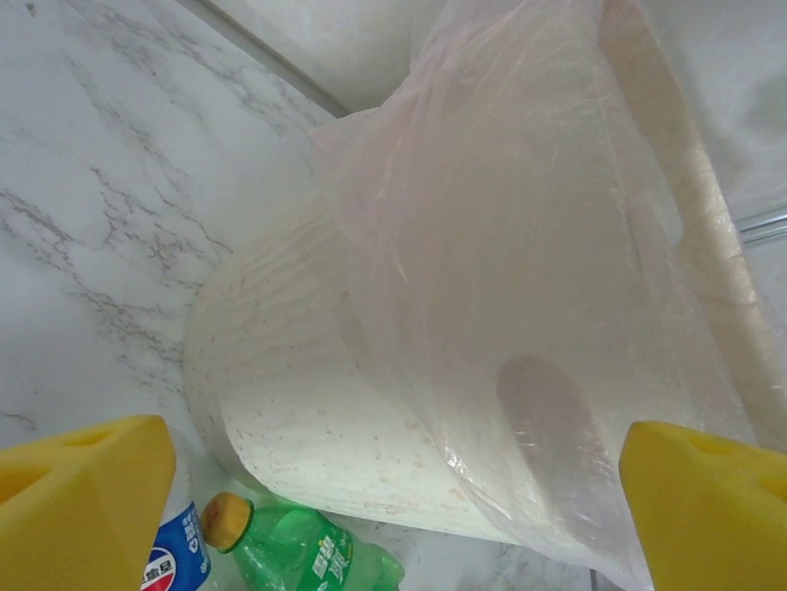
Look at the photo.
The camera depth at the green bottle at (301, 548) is twelve inches.
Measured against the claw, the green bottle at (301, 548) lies left.
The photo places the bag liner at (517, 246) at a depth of five inches.
